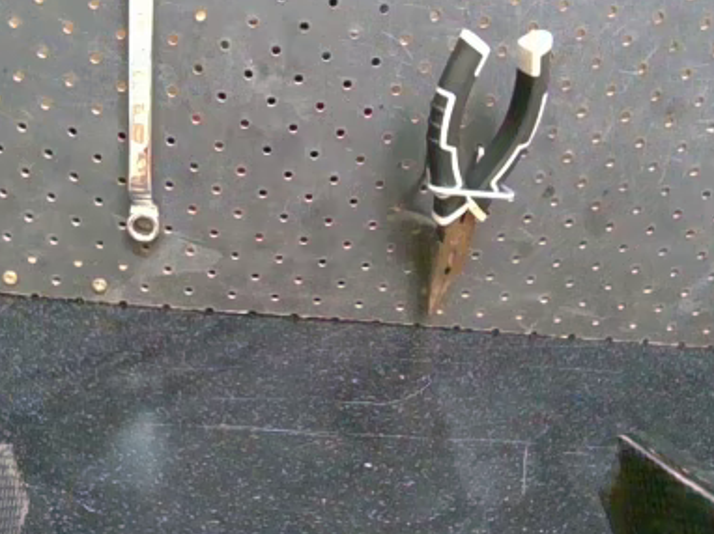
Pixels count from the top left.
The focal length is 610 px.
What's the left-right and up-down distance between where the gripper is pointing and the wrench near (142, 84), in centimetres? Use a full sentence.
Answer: Centering the claw on the wrench near (142, 84) means moving it 9.6 centimetres to the left and 1.3 centimetres up.
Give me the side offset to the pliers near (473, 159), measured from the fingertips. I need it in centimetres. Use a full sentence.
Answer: Taken left-right from the claw, the pliers near (473, 159) are located 7.7 centimetres to the right.
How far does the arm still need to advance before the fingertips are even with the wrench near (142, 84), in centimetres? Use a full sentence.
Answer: Depth-wise, along the approach, the wrench near (142, 84) lies in front of the fingers by 23.9 centimetres.
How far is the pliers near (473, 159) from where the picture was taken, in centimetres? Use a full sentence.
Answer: In this image, the depth of the pliers near (473, 159) is roughly 32.3 centimetres.
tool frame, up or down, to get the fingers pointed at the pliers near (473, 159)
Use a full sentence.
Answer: To aim directly at the pliers near (473, 159), the end effector must shift, in its own frame, down.
